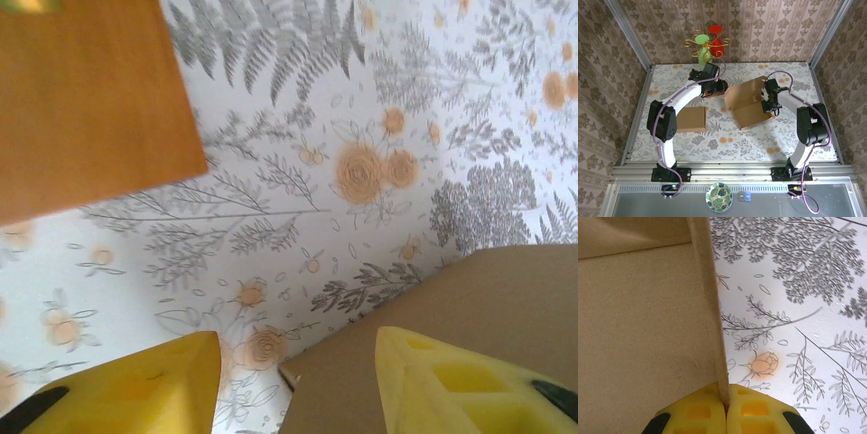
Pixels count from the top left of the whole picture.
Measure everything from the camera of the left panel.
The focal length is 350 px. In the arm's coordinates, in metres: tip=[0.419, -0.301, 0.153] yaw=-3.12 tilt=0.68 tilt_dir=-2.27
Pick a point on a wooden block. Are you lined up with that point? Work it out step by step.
Wooden block: at (86, 99)
Going straight down, the gripper lands at: (192, 283)
Offset right in the image ≈ -0.056 m
Offset up in the image ≈ 0.097 m
Image right, in the arm's axes = (cos(yaw), sin(yaw)) = (cos(-3.12), sin(-3.12)) = (-1.000, -0.022)
Image up, in the arm's axes = (-sin(yaw), cos(yaw)) = (0.022, -1.000)
Move = offset right · image right + offset up · image up = -0.056 · (-1.000, -0.022) + 0.097 · (0.022, -1.000) = (0.058, -0.096) m
Goal = tip + move = (0.419, -0.301) + (0.058, -0.096) = (0.477, -0.397) m
Distance to move = √(0.058² + (-0.096)²) = 0.112 m
Lined up (within 0.02 m)? 0.112 ≥ 0.02, so no
